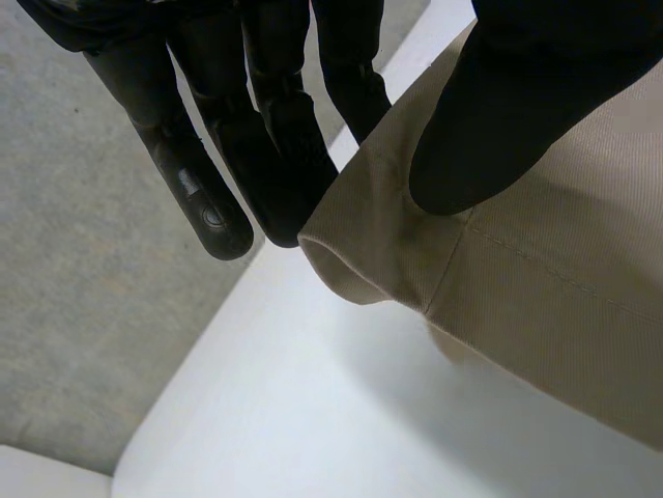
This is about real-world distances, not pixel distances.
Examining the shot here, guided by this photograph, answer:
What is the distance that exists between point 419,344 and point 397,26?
64.2 centimetres

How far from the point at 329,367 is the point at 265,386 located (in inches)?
3.77

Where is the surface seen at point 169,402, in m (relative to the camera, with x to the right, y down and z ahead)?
(-0.241, 0.221, 0.597)

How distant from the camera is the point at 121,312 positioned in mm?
600

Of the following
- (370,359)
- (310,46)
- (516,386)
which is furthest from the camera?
(310,46)

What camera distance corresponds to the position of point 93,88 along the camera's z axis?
1.777ft

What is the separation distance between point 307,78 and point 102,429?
0.638 m

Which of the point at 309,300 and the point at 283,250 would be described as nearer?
the point at 309,300

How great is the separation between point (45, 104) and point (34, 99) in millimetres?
12

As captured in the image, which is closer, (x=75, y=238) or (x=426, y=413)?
(x=426, y=413)

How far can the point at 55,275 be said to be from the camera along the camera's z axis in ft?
1.826

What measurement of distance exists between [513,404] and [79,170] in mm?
586

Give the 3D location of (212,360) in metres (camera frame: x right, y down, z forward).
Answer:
(-0.164, 0.148, 0.557)

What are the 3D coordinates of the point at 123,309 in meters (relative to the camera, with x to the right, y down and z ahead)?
(-0.310, 0.085, 0.601)

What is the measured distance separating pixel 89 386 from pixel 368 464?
1.694 feet

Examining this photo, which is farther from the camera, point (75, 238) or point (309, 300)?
point (75, 238)

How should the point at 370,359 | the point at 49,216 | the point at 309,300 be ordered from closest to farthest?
the point at 370,359 < the point at 309,300 < the point at 49,216

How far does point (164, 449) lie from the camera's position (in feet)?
1.674

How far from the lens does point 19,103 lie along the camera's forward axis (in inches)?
20.09

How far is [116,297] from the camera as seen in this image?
0.594 metres

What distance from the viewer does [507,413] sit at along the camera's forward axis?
211mm

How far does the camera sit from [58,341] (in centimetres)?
57.1

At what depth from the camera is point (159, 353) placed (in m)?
0.633
